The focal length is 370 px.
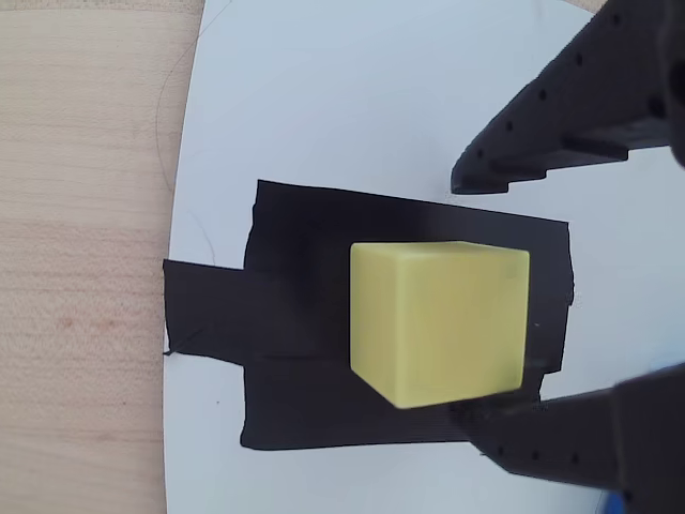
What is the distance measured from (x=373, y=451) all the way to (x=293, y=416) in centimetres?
3.7

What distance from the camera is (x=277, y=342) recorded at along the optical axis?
0.484 feet

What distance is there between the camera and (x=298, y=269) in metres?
0.147

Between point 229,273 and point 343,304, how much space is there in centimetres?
4.7

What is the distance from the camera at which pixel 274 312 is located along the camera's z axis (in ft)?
0.481

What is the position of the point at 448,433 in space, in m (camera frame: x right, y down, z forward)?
(0.058, 0.065, 0.159)

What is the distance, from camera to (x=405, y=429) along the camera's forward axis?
0.515ft

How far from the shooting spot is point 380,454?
0.514 feet

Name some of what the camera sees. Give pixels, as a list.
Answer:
- yellow cube [439, 322]

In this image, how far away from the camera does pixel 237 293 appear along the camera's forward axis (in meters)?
0.145

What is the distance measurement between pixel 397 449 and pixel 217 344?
0.287 ft

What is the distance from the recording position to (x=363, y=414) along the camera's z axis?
154 mm

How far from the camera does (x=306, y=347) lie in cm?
14.9

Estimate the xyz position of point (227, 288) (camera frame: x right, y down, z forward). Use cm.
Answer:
(-3.3, 0.3, 14.4)

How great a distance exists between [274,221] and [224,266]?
26 millimetres
